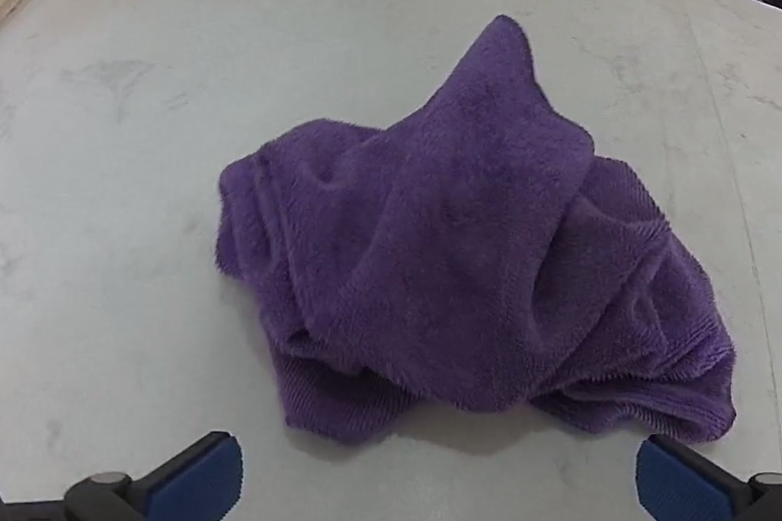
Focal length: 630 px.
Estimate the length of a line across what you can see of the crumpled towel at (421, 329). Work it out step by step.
Real size ≈ 18.9 cm
Opposite edges: (281, 406), (655, 201)
Apparent size = sqrt((655 - 281)^2 + (406 - 201)^2) = 426 px
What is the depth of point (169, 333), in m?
0.272
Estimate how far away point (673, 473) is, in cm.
11.6
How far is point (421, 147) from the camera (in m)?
0.256
